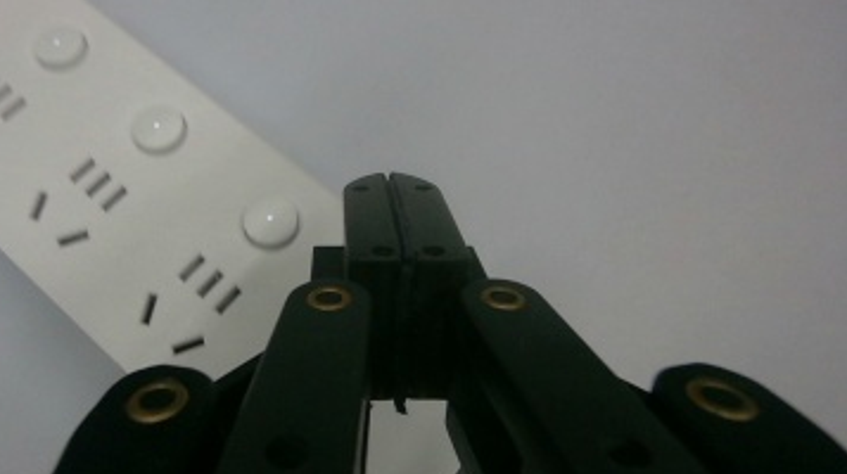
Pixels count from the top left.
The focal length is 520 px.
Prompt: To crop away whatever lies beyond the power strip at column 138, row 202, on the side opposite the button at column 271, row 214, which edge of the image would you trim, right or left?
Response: left

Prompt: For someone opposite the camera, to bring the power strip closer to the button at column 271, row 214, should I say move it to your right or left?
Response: left

